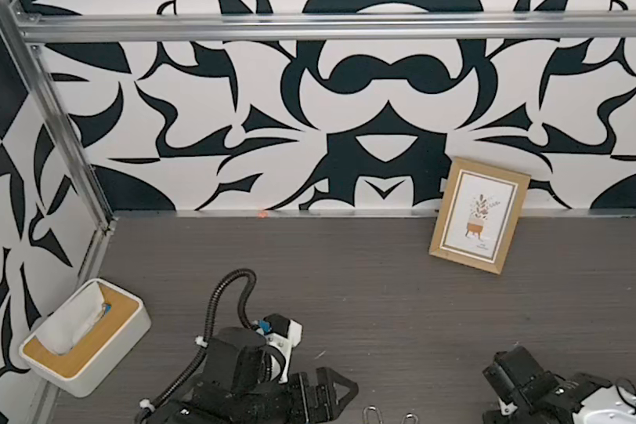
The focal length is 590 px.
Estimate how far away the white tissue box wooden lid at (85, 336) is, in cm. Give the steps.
Physical size ≈ 13.8 cm
Endpoints: (57, 308), (113, 364)
Size in pixels = √((113 − 57)² + (364 − 308)²) = 79 px
Depth = focal length × physical size ÷ size in pixels = 590 × 13.8 ÷ 79 = 103.1 cm
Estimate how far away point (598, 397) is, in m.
0.633
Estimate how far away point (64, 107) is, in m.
1.081
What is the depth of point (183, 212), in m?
1.288
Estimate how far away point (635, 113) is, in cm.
110.9
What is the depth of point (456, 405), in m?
0.961
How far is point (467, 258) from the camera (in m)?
1.156
